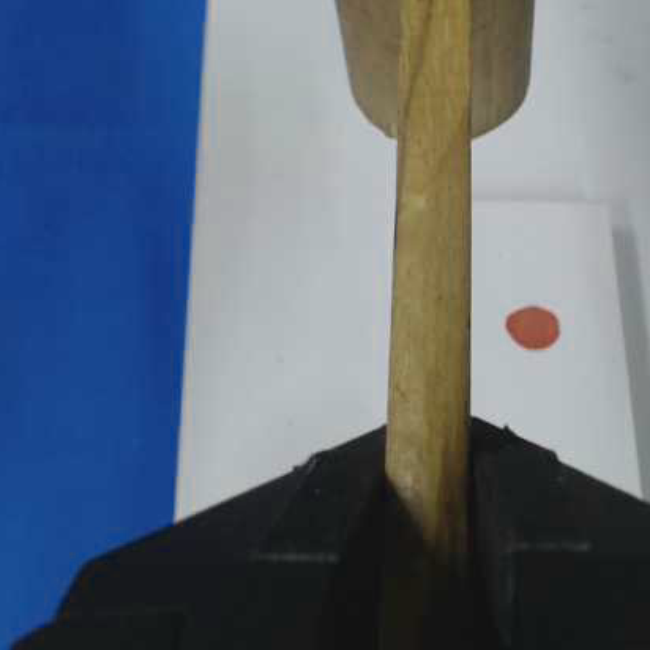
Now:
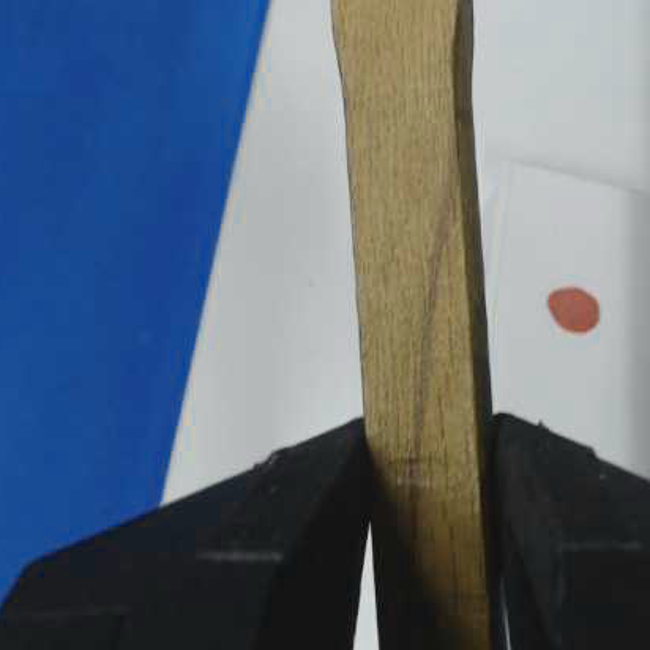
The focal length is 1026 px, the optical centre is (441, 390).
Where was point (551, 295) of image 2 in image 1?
[509, 317]
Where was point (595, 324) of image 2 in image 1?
[555, 339]
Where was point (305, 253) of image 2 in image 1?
[269, 327]
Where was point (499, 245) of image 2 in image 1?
hidden
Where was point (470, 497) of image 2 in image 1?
moved
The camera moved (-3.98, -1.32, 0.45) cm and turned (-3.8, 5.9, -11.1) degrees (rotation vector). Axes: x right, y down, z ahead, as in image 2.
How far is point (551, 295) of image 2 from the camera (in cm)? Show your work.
Match in image 1: (509, 317)
Lens distortion: small
With the camera's turn undone = (509, 317) rotated by (3.8, -5.9, 11.1) degrees = (423, 253)
Disparity in x = 423 - 551 = -128 px
Pixels from centre = 423 - 441 = -18 px
Depth = (focal length · move right - pixels from centre · move ahead) / disparity = (1026 · (-3.98) - (-18) · 0.45) / (-128) = (-4083.48 - (-8.1)) / (-128) = -4075.38 / (-128) = 31.8 cm
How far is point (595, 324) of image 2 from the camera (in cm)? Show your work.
Match in image 1: (555, 339)
Lens distortion: small
With the camera's turn undone = (555, 339) rotated by (3.8, -5.9, 11.1) degrees = (464, 284)
Disparity in x = 464 - 595 = -131 px
Pixels from centre = 464 - 441 = 23 px
Depth = (focal length · move right - pixels from centre · move ahead) / disparity = (1026 · (-3.98) - 23 · 0.45) / (-131) = (-4083.48 - 10.35) / (-131) = -4093.83 / (-131) = 31.3 cm
